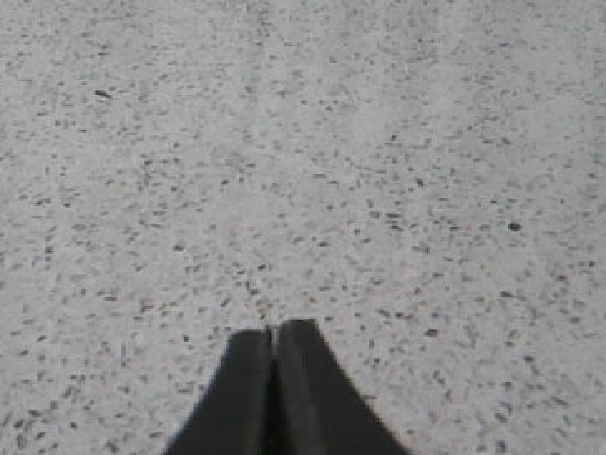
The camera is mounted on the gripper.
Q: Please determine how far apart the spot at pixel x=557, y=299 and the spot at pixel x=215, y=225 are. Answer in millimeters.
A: 83 millimeters
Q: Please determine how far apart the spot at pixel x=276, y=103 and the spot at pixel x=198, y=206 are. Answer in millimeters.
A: 54 millimeters
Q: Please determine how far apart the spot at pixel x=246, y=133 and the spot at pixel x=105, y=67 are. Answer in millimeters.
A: 60 millimeters
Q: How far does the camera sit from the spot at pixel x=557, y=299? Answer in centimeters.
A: 18.9 centimeters
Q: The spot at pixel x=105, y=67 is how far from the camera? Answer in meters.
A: 0.260 meters
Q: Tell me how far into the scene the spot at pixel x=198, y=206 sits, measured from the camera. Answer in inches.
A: 8.2 inches
